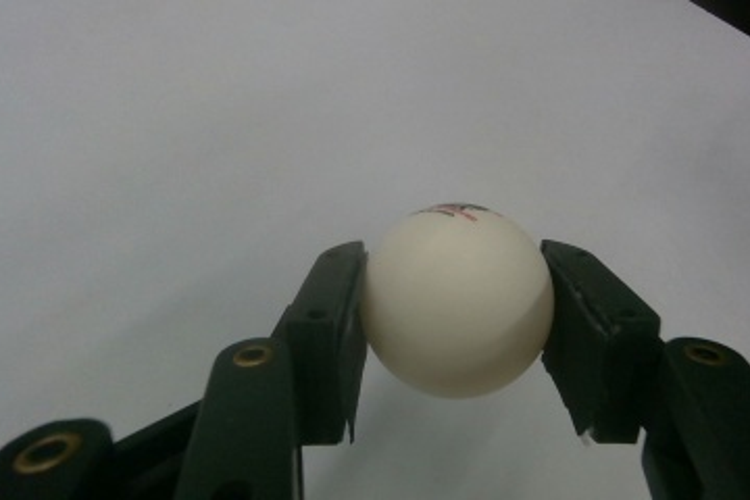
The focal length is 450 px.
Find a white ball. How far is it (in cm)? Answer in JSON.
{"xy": [455, 307], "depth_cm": 7.0}
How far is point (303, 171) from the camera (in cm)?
18.7
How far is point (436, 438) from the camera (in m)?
0.14
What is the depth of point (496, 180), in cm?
20.8
